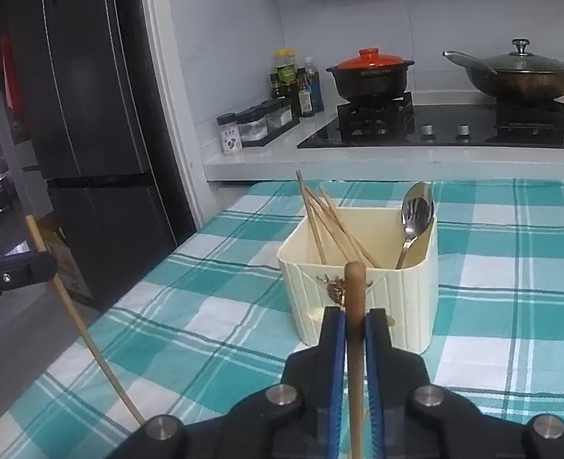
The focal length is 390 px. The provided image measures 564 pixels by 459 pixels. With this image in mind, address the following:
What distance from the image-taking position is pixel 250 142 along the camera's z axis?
106.9 cm

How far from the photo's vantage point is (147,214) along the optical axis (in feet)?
3.773

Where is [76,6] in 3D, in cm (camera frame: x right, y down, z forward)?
(-66.5, -65.3, 92.3)

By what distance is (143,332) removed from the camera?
0.533 meters

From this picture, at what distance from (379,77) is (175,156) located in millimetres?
564

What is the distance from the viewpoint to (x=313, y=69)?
1.273 metres

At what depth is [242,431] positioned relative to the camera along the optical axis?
64mm

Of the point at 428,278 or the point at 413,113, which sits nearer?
the point at 428,278

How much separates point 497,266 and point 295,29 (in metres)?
1.143

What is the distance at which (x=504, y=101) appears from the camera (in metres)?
0.793

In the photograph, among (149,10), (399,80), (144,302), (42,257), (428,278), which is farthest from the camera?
(399,80)

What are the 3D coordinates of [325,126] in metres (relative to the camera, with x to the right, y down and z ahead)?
(0.120, -0.294, 1.087)

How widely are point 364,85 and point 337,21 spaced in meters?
0.422

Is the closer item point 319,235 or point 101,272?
point 319,235

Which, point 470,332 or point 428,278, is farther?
point 470,332

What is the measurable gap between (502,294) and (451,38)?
0.964m

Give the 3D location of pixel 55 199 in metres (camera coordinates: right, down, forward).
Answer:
(-1.000, -0.116, 1.492)

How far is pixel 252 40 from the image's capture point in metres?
1.154

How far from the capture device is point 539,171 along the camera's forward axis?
62.6 cm

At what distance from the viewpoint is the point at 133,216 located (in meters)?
1.202

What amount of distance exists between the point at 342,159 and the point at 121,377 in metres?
0.622

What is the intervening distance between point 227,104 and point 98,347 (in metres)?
0.785

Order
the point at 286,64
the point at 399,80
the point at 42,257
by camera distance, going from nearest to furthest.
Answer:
the point at 42,257 → the point at 399,80 → the point at 286,64
